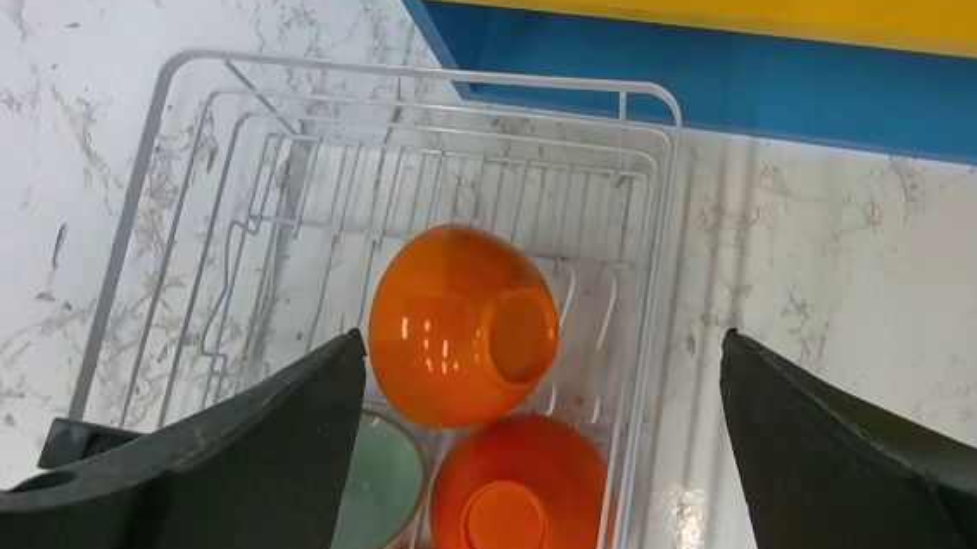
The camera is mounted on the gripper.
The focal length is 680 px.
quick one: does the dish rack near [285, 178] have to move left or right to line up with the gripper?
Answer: Right.
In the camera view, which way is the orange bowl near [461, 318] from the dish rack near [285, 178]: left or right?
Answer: Right.
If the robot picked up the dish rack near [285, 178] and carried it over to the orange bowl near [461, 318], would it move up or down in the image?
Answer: Down.
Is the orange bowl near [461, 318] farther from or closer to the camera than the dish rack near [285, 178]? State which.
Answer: Closer.
